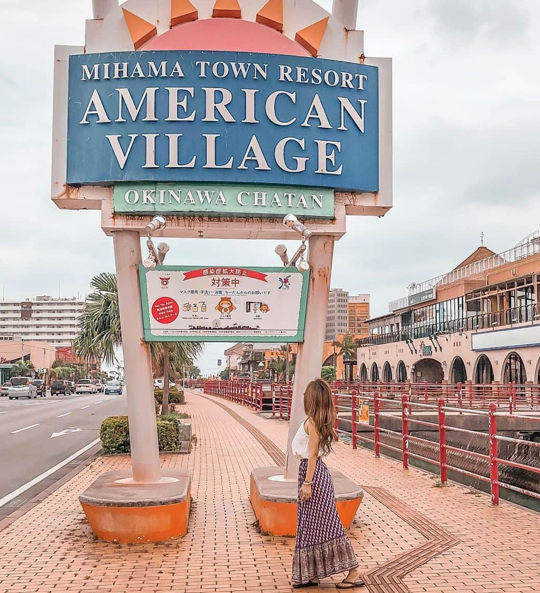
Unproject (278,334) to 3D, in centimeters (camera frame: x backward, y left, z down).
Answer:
(-726, -8, 40)

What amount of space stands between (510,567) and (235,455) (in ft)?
28.5

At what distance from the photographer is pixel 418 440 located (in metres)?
10.9

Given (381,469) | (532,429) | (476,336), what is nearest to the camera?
(381,469)

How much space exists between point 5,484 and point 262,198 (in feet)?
23.8

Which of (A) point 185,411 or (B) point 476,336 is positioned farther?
(B) point 476,336

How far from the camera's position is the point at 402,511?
811 centimetres

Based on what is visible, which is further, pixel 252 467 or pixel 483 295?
pixel 483 295

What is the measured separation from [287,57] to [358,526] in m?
4.98

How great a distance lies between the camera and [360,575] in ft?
17.8

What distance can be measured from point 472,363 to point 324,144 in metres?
39.1

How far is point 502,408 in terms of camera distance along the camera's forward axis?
25.3 metres

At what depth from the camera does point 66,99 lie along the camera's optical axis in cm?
728

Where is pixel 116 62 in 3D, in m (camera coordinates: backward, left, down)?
(-7.20, 1.61, -2.45)

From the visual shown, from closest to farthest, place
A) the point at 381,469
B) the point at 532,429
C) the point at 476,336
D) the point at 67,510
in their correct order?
1. the point at 67,510
2. the point at 381,469
3. the point at 532,429
4. the point at 476,336

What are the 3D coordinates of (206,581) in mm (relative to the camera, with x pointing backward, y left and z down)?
(-5402, 493, 2230)

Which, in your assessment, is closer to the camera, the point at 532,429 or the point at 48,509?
the point at 48,509

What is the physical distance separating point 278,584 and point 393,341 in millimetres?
57496

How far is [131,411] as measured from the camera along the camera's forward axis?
738 cm

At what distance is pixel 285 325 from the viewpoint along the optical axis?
23.8 feet

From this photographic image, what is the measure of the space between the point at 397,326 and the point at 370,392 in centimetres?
3463

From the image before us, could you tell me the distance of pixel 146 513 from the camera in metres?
6.48

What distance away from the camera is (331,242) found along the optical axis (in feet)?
24.5
